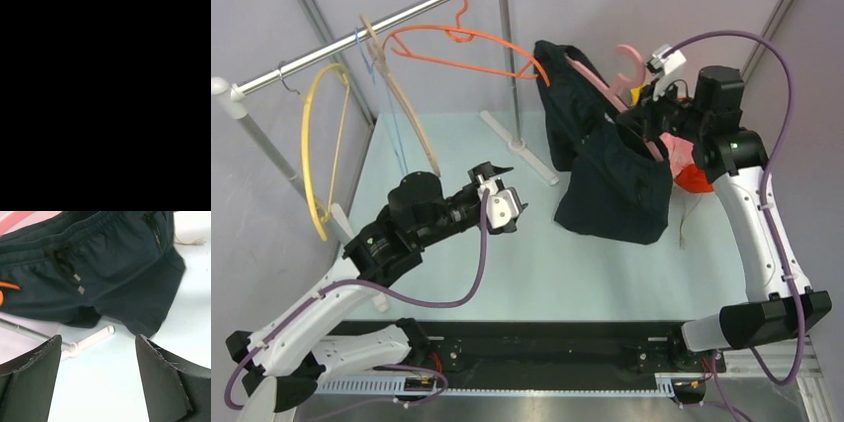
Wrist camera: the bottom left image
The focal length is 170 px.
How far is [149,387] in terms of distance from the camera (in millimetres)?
110

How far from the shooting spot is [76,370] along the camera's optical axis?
0.627m

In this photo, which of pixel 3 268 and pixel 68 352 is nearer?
pixel 3 268

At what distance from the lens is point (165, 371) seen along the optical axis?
83 millimetres

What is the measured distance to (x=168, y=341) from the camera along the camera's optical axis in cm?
48.0

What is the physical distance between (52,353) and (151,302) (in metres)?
0.373

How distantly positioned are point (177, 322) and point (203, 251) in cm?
23.9

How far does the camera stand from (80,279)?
32.5cm

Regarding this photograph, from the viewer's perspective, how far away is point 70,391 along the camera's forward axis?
0.605 metres

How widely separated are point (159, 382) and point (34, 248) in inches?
10.94

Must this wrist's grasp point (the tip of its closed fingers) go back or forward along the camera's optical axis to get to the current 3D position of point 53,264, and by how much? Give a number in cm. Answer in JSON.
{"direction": "forward", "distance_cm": 14.2}

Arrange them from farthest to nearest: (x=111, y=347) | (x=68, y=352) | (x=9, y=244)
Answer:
(x=68, y=352) → (x=111, y=347) → (x=9, y=244)

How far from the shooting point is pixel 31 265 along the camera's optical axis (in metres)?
0.288

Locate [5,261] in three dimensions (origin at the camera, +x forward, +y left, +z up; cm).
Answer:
(27.5, 16.4, 9.0)

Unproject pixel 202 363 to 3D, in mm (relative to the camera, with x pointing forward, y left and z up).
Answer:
(414, -232, -113)

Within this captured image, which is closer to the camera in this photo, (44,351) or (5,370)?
(5,370)

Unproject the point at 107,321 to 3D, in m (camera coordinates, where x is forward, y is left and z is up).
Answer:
(0.635, -0.007, -0.020)

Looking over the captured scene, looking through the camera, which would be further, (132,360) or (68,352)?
(68,352)

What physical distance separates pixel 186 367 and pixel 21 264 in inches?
11.55

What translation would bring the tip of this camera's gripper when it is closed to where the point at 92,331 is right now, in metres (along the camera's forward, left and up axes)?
(0.511, 0.044, -0.039)

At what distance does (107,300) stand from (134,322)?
0.116 meters

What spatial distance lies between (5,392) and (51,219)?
0.299m

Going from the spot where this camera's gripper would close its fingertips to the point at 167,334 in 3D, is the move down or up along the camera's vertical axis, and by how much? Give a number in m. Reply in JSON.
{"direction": "down", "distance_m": 0.033}

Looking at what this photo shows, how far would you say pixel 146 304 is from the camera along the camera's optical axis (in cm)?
44.7

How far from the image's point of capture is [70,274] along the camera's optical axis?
1.029 ft

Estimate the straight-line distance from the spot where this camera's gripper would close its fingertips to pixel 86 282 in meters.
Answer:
0.204

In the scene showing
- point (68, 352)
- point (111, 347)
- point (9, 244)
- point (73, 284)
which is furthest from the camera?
point (68, 352)
